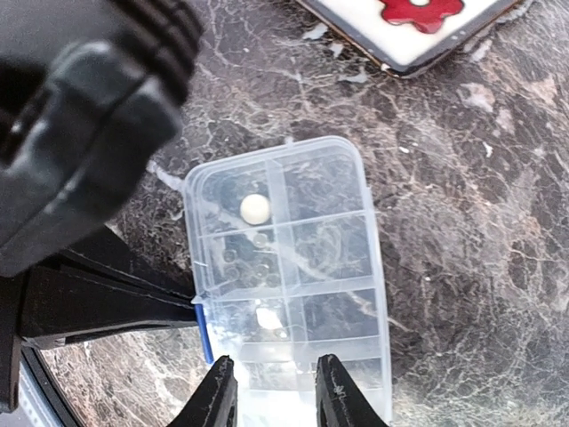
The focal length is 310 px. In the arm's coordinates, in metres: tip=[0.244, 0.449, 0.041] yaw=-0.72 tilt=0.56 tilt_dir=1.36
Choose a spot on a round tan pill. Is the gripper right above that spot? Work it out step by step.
Round tan pill: pixel (255, 205)
Going straight down, the gripper lands at: (297, 340)
Gap right in the image ≈ -0.018 m
Gap up in the image ≈ 0.056 m
Image right, in the arm's axes = (cos(yaw), sin(yaw)) = (cos(-0.72), sin(-0.72)) = (0.752, -0.659)
Image up, in the arm's axes = (-sin(yaw), cos(yaw)) = (0.659, 0.752)
Move = gap right × image right + gap up × image up = -0.018 × (0.752, -0.659) + 0.056 × (0.659, 0.752) = (0.023, 0.054) m
Goal = tip + move = (0.244, 0.449) + (0.023, 0.054) = (0.267, 0.503) m
Length of the move = √(0.023² + 0.054²) = 0.059 m
Lined up (within 0.02 m)? 0.059 ≥ 0.02, so no
